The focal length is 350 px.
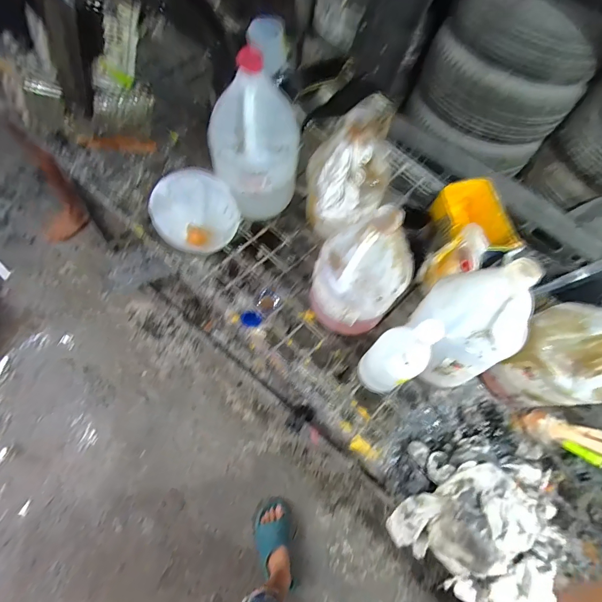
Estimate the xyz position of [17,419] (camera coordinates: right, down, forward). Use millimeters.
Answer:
(-1115, 466, 1364)

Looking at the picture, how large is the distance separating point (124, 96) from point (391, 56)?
114.9cm

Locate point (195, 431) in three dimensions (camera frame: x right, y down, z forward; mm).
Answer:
(-404, 503, 1335)

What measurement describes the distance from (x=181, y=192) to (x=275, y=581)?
1.108 m

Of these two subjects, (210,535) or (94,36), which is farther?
(210,535)

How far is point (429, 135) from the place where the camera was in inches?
60.95

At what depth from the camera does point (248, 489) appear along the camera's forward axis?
1275mm

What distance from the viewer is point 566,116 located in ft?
4.791

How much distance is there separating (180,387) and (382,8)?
5.371ft

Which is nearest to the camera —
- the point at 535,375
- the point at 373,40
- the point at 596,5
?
the point at 535,375

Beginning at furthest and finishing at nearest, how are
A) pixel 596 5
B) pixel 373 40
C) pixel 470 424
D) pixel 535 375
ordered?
pixel 373 40, pixel 596 5, pixel 470 424, pixel 535 375

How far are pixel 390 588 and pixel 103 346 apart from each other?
4.561 ft

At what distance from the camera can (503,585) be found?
0.512m

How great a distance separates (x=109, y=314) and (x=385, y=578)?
56.65 inches

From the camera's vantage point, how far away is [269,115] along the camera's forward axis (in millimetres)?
602

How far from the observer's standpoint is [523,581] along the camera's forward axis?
508 millimetres

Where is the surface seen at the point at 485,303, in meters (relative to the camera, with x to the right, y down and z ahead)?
(0.265, 0.003, 0.499)

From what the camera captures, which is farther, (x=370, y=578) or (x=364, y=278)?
(x=370, y=578)

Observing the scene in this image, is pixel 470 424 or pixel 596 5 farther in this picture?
pixel 596 5

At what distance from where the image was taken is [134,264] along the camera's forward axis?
135.4cm

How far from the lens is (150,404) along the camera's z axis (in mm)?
1337

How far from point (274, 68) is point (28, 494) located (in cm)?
160.4

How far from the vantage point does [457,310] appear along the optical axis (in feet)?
1.729
